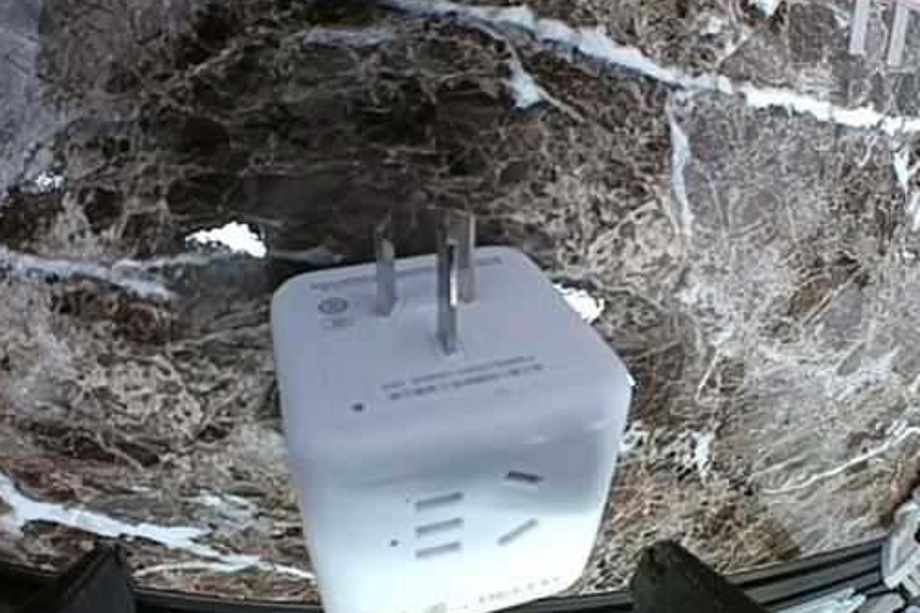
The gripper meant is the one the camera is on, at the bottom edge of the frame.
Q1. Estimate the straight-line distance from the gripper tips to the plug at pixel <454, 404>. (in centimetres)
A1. 3.3

